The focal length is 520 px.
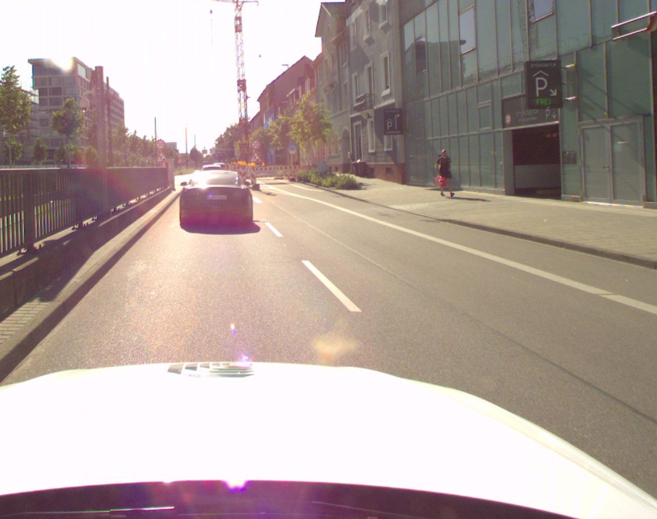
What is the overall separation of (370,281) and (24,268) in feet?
14.5

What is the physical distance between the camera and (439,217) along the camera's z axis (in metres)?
16.3

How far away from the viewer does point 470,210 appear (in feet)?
57.0

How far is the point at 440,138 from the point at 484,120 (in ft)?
13.4

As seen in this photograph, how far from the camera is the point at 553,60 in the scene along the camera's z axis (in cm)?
1756

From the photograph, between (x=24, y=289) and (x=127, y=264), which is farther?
(x=127, y=264)

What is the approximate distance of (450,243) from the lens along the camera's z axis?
36.6ft

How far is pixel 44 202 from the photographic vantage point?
6.09m

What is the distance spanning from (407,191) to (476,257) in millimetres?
16601

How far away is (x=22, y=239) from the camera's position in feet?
17.7

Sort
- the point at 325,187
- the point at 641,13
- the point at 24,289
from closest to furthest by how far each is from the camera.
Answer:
the point at 24,289, the point at 641,13, the point at 325,187

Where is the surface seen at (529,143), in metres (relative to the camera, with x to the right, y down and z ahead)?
(11.09, -6.72, 32.69)

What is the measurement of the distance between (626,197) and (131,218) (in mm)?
13466

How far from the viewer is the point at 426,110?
28.2 metres

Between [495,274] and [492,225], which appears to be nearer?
[495,274]

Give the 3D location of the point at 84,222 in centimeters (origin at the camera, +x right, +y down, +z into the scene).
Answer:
(-422, -56, 841)

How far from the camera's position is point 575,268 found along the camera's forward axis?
8.83 m

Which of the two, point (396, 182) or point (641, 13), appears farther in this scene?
point (396, 182)

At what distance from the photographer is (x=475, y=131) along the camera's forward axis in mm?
23760

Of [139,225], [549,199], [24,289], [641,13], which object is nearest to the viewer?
[24,289]

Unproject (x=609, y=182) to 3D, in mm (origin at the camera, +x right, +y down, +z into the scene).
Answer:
(7689, -2323, 16966)

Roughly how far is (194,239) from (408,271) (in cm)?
463

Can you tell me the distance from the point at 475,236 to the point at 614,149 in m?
6.96
